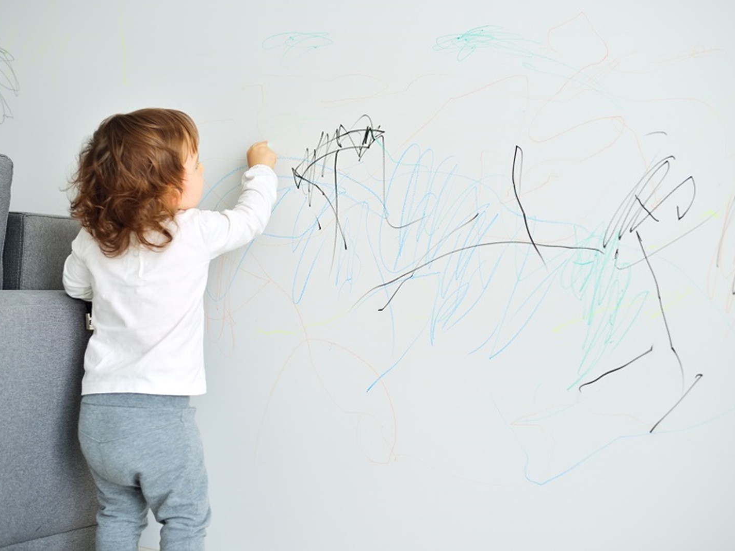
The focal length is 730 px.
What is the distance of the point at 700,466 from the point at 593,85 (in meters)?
0.68

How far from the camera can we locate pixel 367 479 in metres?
1.46

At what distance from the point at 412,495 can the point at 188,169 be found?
2.48 ft

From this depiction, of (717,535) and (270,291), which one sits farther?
(270,291)

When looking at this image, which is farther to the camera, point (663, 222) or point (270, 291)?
point (270, 291)

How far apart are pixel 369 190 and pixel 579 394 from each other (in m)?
0.55

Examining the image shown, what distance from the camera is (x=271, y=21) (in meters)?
1.55

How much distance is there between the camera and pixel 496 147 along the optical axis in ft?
4.44

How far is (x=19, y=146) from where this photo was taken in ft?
6.24

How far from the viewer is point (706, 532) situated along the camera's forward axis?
4.06 ft

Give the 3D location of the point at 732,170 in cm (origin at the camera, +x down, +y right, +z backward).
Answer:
(-17, 60, -122)

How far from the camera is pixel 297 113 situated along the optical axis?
1.52m

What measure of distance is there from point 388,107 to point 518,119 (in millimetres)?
259

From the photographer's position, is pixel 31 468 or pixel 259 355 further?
pixel 259 355

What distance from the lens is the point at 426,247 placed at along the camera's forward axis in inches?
55.3

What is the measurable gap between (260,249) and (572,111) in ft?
2.23

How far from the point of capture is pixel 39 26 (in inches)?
73.7

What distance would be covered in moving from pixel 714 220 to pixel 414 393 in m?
0.61

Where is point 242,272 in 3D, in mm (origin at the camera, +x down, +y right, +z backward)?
(-5, -268, -1567)

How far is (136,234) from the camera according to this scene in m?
1.29

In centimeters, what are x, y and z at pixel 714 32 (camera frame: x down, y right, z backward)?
(-41, 58, -123)
